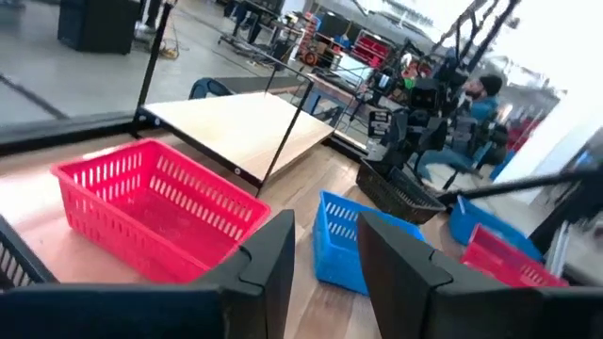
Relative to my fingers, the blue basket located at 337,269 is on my right.
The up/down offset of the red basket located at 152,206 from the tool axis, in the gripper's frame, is 88 millimetres down.
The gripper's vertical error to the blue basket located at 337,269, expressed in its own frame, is 159 millimetres down.
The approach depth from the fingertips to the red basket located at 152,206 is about 192 millimetres.
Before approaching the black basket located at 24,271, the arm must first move 175 millimetres to the left and 61 millimetres down.
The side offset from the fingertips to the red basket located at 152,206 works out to 171 millimetres to the left.
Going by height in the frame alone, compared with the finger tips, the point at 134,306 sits lower.
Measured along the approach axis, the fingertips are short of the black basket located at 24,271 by 50 millimetres.
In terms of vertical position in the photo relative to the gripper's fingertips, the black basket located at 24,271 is further down.
